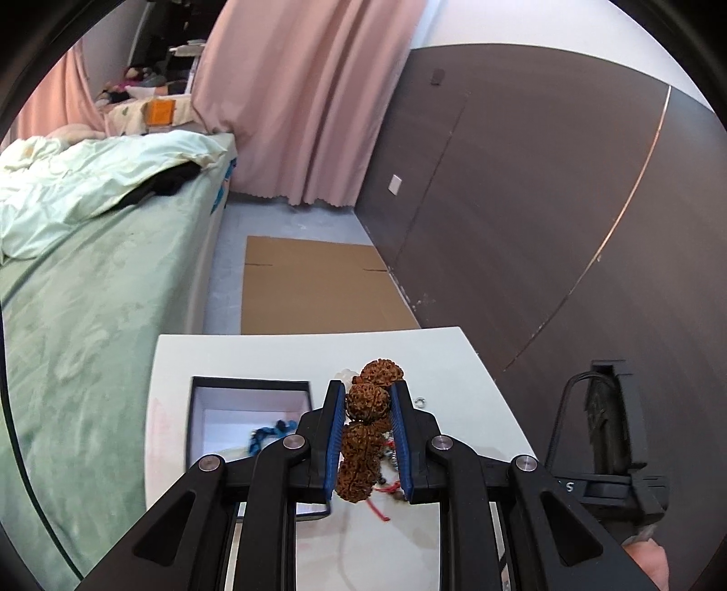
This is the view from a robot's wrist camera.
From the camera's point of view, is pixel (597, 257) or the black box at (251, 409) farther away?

Pixel (597, 257).

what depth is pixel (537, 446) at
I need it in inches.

23.7 inches.

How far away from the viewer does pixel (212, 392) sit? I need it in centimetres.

21.1 centimetres.

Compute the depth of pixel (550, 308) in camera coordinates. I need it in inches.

23.7 inches.

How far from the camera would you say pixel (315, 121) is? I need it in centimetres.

118.1 centimetres.

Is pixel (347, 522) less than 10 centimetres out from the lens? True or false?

False.

